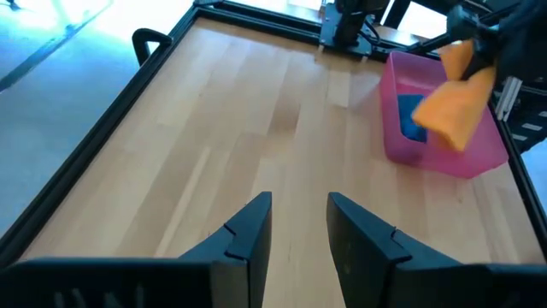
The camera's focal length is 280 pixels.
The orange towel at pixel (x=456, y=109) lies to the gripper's right.
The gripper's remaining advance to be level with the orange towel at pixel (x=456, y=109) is 32.4 centimeters.
